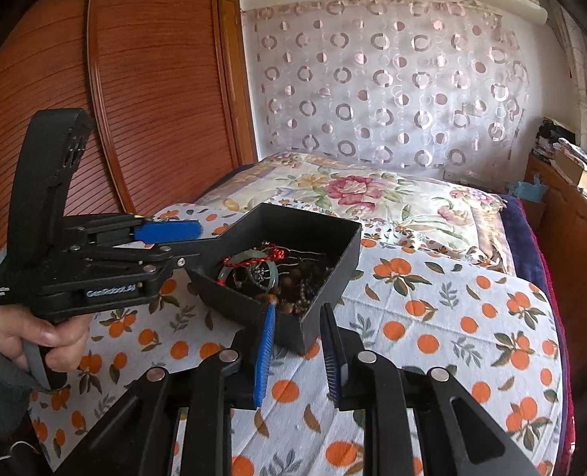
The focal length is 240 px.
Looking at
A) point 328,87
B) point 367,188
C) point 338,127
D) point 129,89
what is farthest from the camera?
point 338,127

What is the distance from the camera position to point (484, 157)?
1377mm

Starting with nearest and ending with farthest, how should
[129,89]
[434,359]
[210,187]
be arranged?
[434,359] → [129,89] → [210,187]

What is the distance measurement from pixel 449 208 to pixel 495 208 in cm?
30.2

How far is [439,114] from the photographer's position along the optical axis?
4.622 ft

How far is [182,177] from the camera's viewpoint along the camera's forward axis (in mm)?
1020

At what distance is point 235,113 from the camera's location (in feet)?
3.99

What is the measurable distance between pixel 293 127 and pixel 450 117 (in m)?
1.36

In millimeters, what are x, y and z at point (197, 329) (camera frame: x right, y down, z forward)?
(-97, 91, 214)

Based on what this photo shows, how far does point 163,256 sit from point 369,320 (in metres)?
0.18

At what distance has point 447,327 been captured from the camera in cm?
18.3

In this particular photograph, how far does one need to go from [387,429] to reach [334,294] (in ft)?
0.53

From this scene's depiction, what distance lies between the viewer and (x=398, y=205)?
91.5cm

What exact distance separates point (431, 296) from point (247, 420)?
21.0 centimetres

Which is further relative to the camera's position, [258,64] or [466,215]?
[258,64]

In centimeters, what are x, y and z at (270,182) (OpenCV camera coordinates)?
(-10.9, -26.8, 112.8)

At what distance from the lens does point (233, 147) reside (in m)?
1.30

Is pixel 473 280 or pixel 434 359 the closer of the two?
pixel 434 359

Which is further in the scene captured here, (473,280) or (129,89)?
(129,89)

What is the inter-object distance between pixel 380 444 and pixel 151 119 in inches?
43.74

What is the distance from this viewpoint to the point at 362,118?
5.681 ft

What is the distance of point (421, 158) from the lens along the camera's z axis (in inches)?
66.54

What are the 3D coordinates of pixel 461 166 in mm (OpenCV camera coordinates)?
(1339, -595, 1530)
